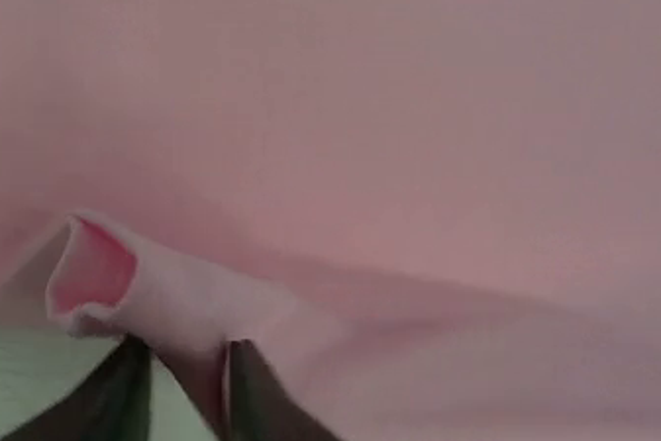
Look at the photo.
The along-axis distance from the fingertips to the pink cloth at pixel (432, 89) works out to 9.7 cm.
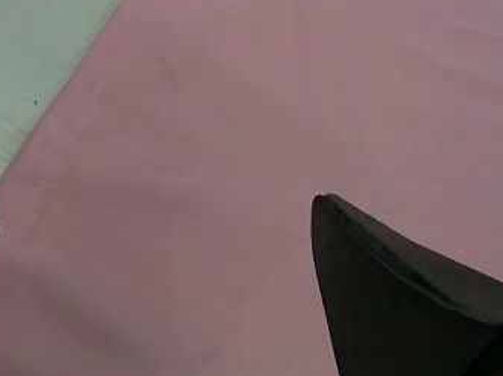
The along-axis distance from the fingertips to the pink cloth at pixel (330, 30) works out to 18.3 cm.
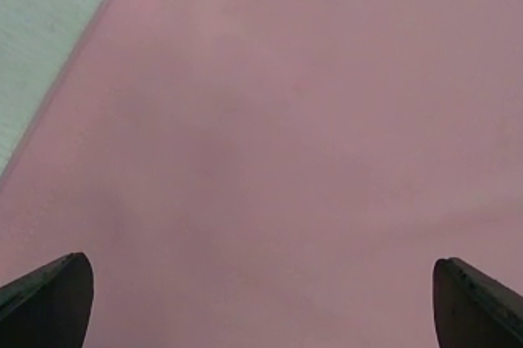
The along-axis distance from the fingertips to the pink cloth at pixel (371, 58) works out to 17.9 cm.
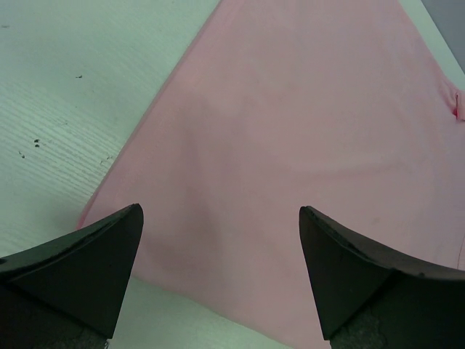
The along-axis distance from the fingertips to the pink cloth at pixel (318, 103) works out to 17.0 cm.
